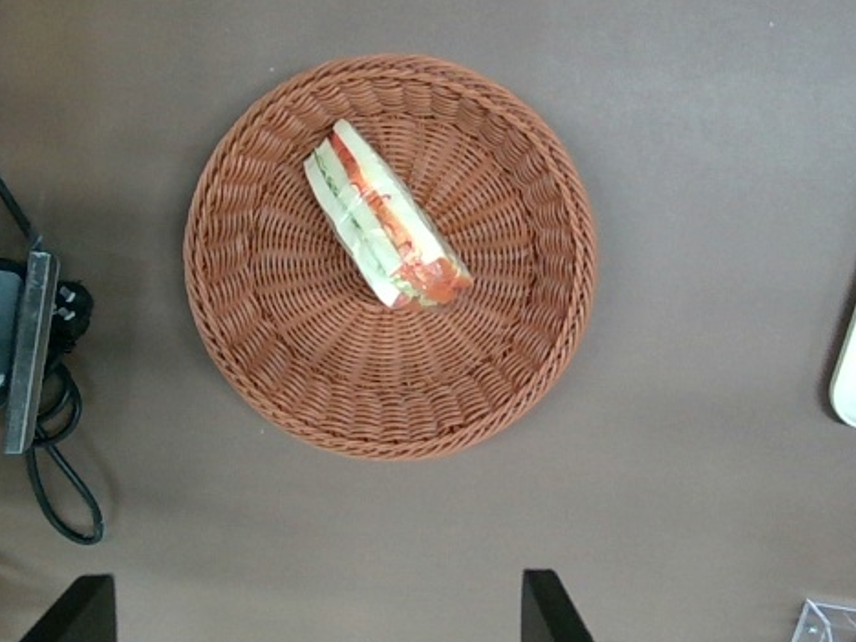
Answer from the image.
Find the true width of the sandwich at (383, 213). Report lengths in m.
Approximately 0.054 metres.
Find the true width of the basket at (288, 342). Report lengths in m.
Approximately 0.291 metres.
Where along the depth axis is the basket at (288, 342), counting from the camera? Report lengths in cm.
Approximately 55.8 centimetres.
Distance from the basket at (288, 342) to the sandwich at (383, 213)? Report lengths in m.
Approximately 0.163 metres.
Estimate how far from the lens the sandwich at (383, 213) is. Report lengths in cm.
Approximately 44.8 centimetres.
